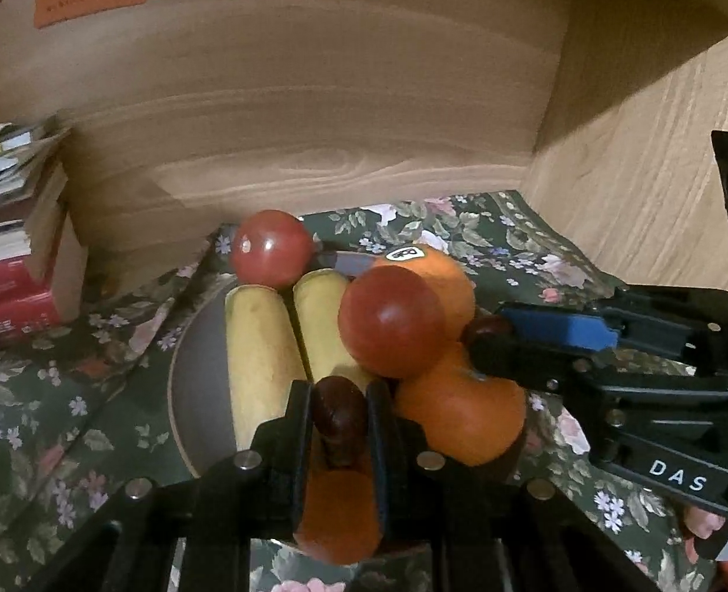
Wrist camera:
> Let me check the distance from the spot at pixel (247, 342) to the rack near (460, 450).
I can't spot any rack.
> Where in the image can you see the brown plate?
(200, 385)
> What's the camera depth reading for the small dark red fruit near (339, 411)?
4.4 inches.
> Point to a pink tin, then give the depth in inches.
There isn't a pink tin in this view.
